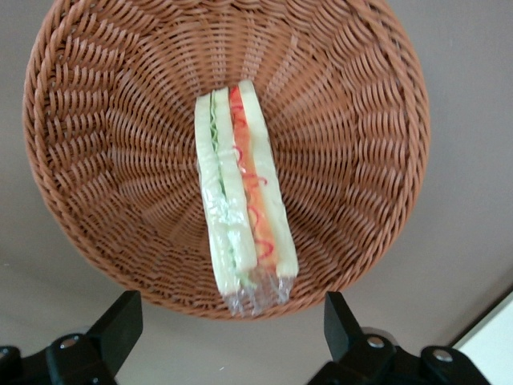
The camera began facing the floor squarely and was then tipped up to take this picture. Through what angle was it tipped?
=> ~21°
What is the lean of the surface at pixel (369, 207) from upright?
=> ~29°
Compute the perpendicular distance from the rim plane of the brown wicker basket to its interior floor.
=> ~1.7 inches
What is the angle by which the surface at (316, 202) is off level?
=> ~1°
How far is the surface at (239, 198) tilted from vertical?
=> ~42°
